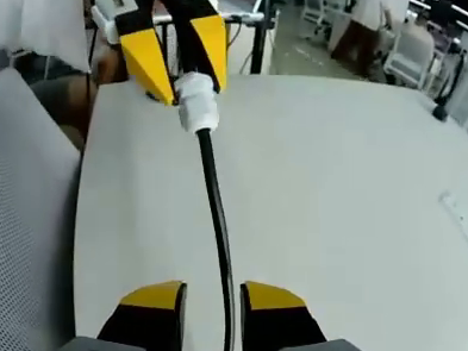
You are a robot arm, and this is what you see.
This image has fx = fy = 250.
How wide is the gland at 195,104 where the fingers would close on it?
1.9 cm

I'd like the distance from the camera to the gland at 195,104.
12.3 cm

